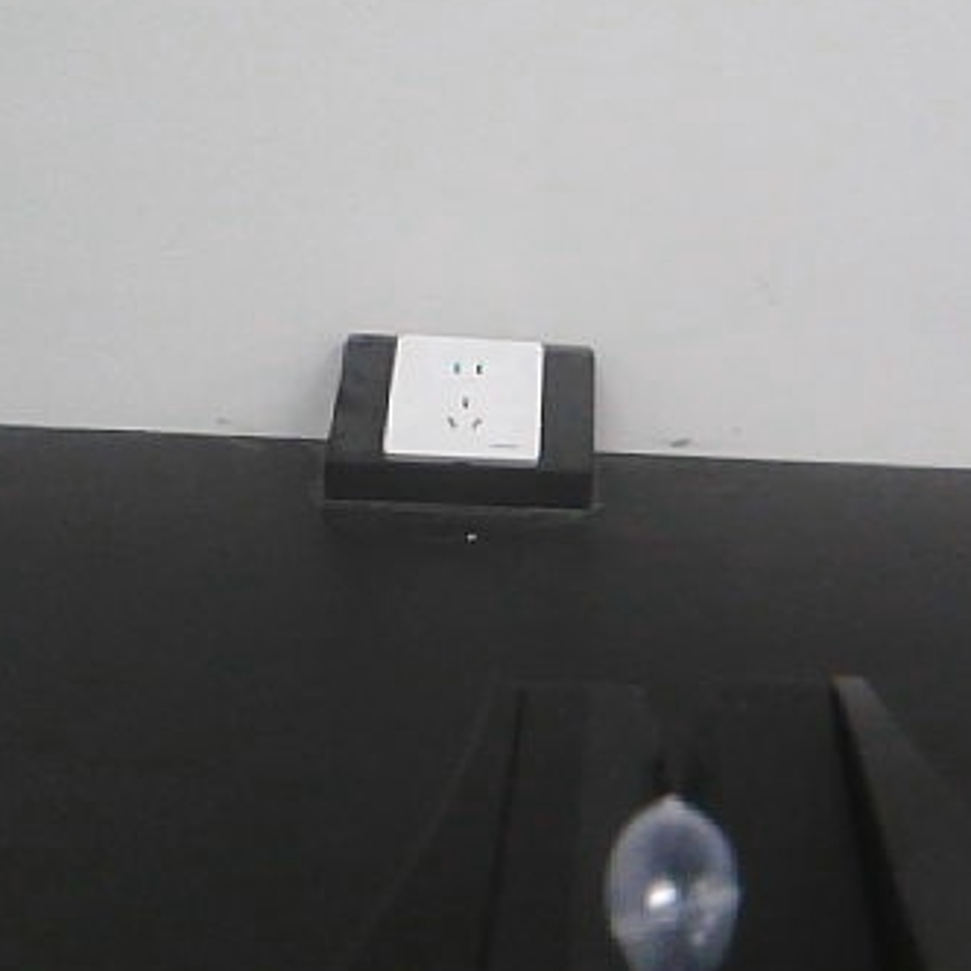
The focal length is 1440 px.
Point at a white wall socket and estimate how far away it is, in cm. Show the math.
Position in the image: (463, 393)
Edge pixels: (389, 396), (541, 404)
Span in pixels = √((541 - 389)² + (404 - 396)²) = 152 px
True span ≈ 8.5 cm
Depth = focal length · true span / span in pixels = 1440 · 8.5 / 152 = 80.5 cm
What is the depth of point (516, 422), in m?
0.804
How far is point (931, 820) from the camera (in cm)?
9.6
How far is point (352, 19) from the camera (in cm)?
78.6
